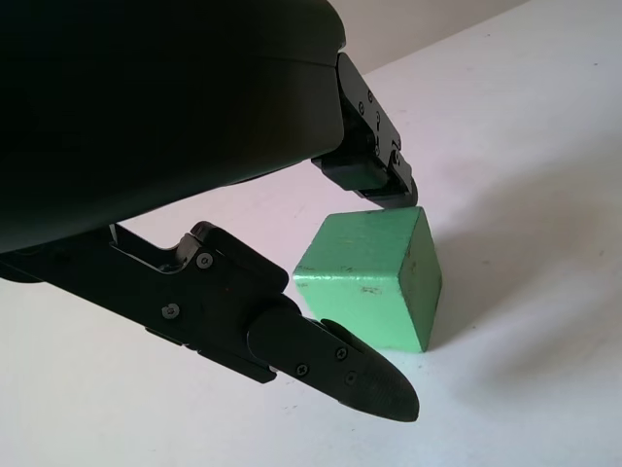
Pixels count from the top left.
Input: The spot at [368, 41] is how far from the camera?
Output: 47.2 cm or so.
